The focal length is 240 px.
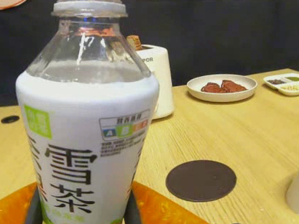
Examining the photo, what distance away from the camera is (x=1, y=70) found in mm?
670

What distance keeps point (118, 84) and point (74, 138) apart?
0.086 feet

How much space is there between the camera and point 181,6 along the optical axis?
67.9cm

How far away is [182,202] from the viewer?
0.809 ft

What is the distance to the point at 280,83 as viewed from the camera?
603mm

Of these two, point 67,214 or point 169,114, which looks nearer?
point 67,214

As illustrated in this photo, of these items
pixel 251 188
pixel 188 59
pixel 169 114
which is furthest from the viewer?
pixel 188 59

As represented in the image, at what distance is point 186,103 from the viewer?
540mm

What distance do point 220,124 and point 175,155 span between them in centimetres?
13.5

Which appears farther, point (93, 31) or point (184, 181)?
point (184, 181)

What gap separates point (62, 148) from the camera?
0.264ft

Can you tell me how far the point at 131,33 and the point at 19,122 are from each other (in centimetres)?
44.2

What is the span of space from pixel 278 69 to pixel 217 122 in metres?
0.608

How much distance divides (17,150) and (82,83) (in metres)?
0.360

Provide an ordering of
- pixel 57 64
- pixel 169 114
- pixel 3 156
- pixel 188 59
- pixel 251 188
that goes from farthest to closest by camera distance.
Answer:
pixel 188 59
pixel 169 114
pixel 3 156
pixel 251 188
pixel 57 64

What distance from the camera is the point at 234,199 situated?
9.54 inches

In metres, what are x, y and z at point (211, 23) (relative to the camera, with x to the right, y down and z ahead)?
(0.224, -0.323, 0.719)

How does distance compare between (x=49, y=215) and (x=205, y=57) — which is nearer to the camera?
(x=49, y=215)

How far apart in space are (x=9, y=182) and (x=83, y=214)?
0.234m

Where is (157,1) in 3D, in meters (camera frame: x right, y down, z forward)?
(0.042, -0.387, 0.658)

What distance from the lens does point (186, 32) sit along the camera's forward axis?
2.338 ft

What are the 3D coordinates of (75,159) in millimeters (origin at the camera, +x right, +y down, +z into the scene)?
(-26, 21, 83)

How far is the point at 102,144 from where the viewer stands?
0.269 ft
